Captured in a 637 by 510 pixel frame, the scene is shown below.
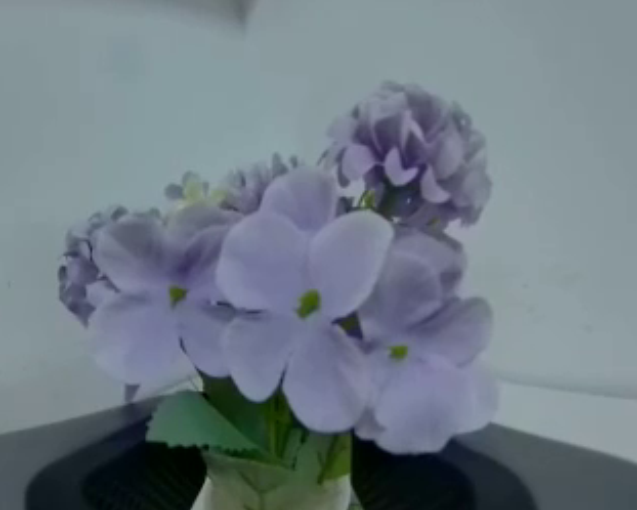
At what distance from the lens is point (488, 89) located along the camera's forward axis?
1.291 feet

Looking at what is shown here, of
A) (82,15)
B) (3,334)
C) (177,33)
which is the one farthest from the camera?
(177,33)

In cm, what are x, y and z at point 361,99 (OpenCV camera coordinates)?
(8.2, -28.1, 53.0)

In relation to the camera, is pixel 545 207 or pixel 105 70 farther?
pixel 105 70

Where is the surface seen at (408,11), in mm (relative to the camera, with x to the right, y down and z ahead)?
(158, -398, 430)

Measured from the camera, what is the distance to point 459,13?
383 mm

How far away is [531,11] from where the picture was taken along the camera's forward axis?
321 mm

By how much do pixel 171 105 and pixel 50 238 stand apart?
1.150 ft

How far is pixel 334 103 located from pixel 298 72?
0.125m

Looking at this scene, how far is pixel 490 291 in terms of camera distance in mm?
459

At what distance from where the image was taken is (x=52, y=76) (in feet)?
1.247

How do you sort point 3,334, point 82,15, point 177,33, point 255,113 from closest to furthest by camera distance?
point 3,334 → point 82,15 → point 177,33 → point 255,113

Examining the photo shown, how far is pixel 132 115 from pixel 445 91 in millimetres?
552

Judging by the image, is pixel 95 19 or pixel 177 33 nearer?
pixel 95 19

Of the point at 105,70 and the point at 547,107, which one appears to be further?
the point at 105,70

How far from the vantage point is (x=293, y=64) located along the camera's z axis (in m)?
0.606

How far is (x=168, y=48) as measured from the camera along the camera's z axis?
54.1 centimetres

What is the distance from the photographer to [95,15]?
16.53 inches

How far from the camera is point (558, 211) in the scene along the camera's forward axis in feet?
1.227

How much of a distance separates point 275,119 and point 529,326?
640 mm

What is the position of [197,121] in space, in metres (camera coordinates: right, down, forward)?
(-0.253, -0.286, 0.599)

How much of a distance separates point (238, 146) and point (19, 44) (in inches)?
19.36

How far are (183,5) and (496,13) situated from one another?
0.644 m
